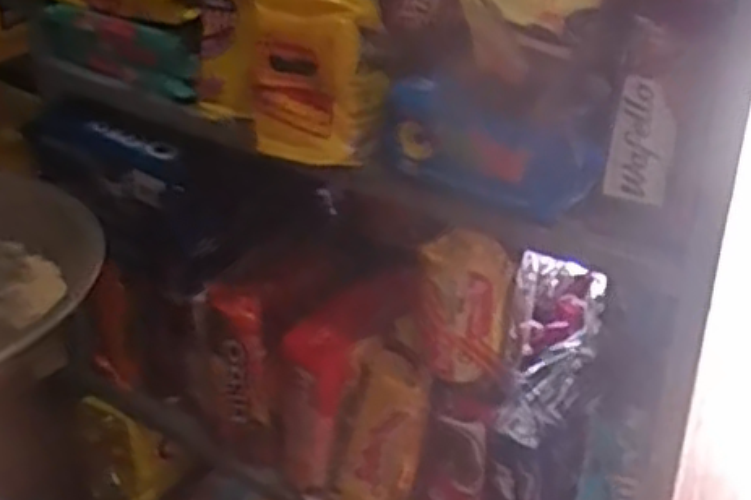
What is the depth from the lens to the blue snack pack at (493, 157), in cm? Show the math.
Opposite edges: (387, 101), (599, 179)
True size across the line of sight ~ 12.9 cm
Apparent size = sqrt((599 - 387)**2 + (179 - 101)**2) = 226 px
Focal length ~ 950 px
Distance = focal length * true size / apparent size = 950 * 12.9 / 226 = 54.2 cm
